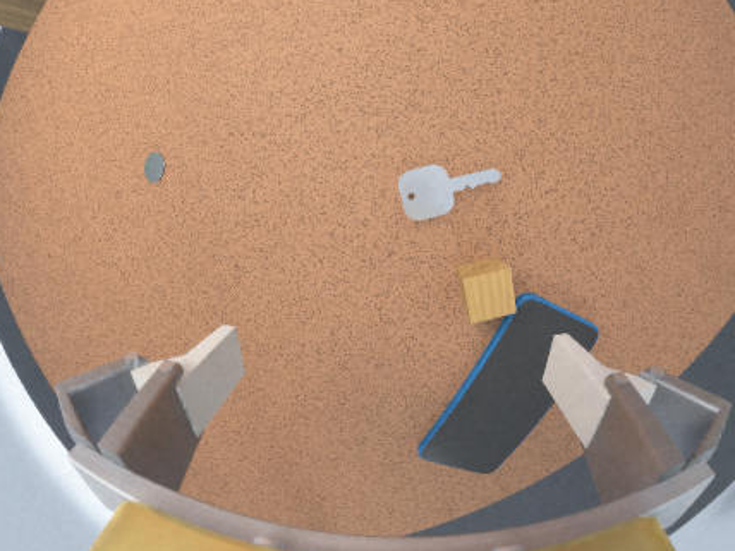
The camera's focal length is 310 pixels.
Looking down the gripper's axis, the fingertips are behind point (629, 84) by 8.3 cm.
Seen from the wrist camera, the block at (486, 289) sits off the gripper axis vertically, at 0.5 cm up.
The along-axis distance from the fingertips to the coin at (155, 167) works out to 9.1 cm.
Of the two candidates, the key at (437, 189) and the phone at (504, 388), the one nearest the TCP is the key.
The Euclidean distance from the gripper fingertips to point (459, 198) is 10.3 cm.
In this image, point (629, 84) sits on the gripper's right.
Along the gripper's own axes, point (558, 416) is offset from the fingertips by 12.6 cm right, 10.9 cm down and 7.6 cm forward.
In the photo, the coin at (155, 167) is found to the left of the gripper.
